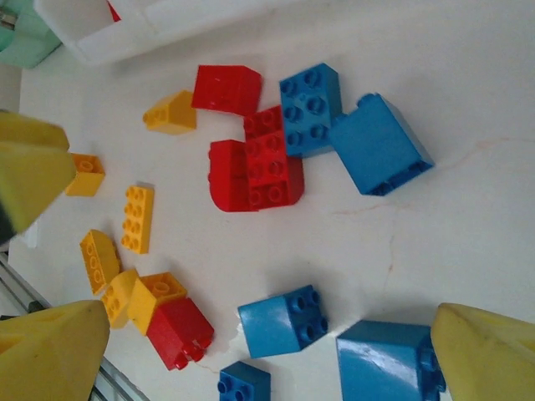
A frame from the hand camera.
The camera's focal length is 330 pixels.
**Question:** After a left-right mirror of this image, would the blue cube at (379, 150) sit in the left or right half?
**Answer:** left

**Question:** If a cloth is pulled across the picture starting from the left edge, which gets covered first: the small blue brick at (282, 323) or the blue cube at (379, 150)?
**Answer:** the small blue brick

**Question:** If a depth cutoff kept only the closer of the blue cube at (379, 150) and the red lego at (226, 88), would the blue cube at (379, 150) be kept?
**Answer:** yes

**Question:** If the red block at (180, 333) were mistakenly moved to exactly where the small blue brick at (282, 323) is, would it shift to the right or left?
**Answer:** right

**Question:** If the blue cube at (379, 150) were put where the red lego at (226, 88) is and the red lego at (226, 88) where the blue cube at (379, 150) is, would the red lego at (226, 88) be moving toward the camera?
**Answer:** yes

